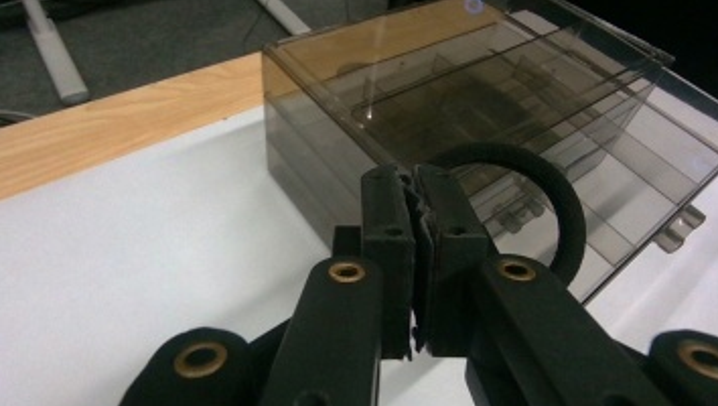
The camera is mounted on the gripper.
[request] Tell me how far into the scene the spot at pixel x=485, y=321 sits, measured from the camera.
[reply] 7.2 cm
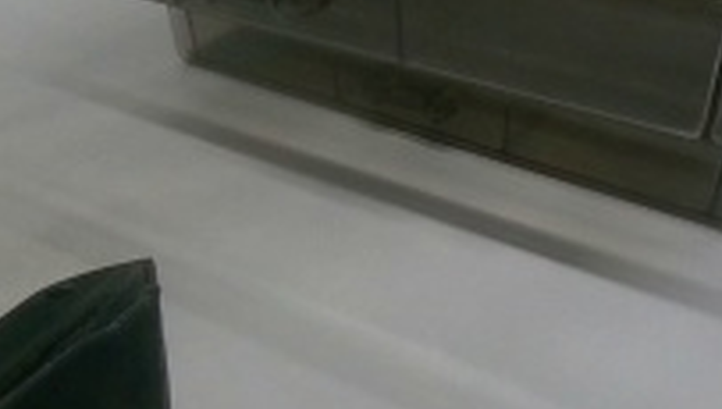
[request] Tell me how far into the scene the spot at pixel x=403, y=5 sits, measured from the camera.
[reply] 18.6 cm
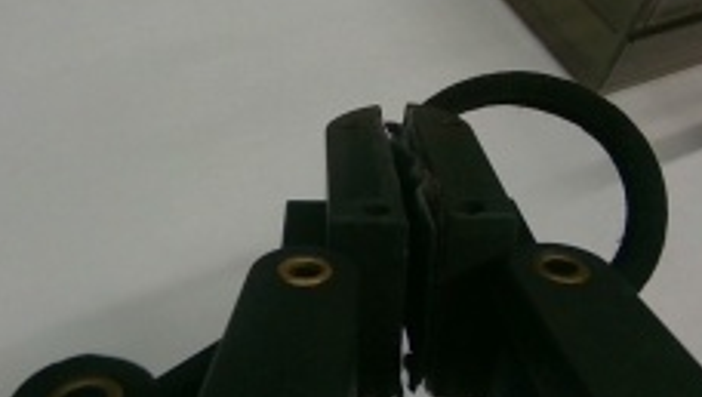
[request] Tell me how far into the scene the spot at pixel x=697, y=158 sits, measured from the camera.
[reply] 28.7 cm
